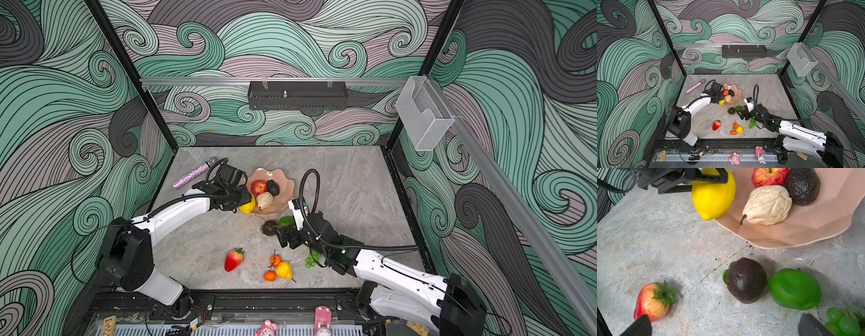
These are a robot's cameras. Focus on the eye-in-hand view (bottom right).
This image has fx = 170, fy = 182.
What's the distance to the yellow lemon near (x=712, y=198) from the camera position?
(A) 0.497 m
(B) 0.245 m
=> B
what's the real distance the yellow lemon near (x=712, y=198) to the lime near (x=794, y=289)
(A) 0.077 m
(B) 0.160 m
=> B
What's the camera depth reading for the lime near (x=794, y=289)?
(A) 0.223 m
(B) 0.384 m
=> A
